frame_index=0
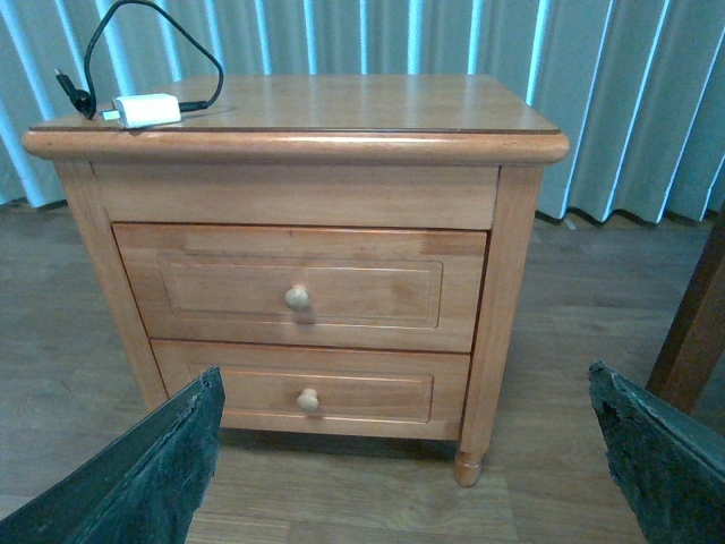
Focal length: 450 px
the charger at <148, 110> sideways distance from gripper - 19.3 cm left
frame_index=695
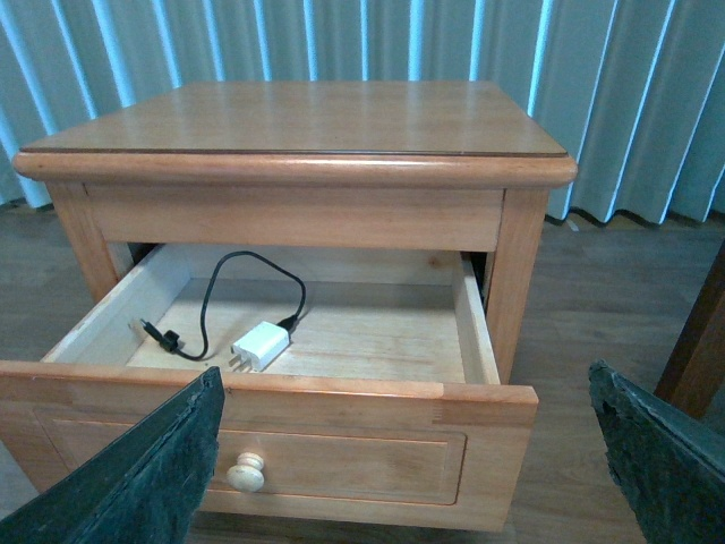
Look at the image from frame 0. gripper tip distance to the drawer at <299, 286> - 37.7 cm
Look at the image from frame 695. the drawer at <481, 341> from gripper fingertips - 28.0 cm
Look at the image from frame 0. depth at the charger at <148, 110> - 38.2 cm
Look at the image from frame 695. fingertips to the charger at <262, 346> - 35.8 cm
